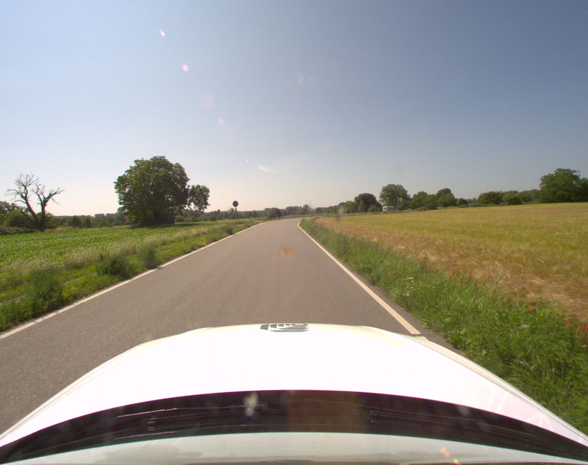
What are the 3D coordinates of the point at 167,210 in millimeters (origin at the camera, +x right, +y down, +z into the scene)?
(-27213, -4573, 61075)

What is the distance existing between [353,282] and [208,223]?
49.7m

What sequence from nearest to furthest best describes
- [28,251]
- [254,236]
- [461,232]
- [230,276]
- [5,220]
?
[230,276]
[461,232]
[254,236]
[28,251]
[5,220]

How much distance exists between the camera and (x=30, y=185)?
53.1 m

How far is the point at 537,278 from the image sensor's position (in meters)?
5.19

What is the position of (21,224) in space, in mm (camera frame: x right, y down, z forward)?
(-56607, -1663, 57762)

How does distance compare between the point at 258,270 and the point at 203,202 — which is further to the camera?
the point at 203,202

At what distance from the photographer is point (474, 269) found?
5897mm

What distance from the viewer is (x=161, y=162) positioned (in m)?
57.5

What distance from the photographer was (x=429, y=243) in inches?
402

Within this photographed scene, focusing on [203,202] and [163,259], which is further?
[203,202]

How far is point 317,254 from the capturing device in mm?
11058

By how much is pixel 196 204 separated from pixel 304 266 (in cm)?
5703

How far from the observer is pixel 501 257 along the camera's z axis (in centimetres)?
731

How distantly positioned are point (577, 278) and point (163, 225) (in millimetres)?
59556

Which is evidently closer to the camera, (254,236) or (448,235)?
(448,235)

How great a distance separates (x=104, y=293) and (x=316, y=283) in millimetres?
4409

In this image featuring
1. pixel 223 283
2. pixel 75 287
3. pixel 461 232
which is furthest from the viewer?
pixel 461 232

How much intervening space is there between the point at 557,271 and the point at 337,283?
4077 mm

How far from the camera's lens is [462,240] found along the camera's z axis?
11741 mm

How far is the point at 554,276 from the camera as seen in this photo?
5321 millimetres

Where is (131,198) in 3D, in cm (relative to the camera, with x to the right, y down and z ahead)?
(-3216, -657, 5549)

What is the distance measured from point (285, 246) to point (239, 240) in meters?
4.30
